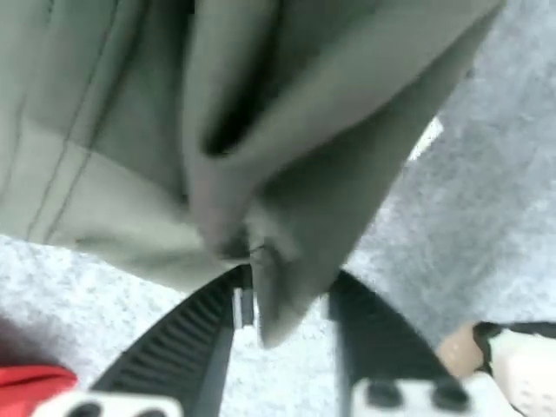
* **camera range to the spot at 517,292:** 17.3 centimeters
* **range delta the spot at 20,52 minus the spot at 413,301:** -4.8 centimeters
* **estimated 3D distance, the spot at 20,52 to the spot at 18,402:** 13.2 centimeters
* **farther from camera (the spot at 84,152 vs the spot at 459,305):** the spot at 459,305
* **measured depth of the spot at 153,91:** 13.3 centimeters
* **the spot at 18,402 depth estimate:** 15.5 centimeters
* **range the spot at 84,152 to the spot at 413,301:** 14.5 centimeters
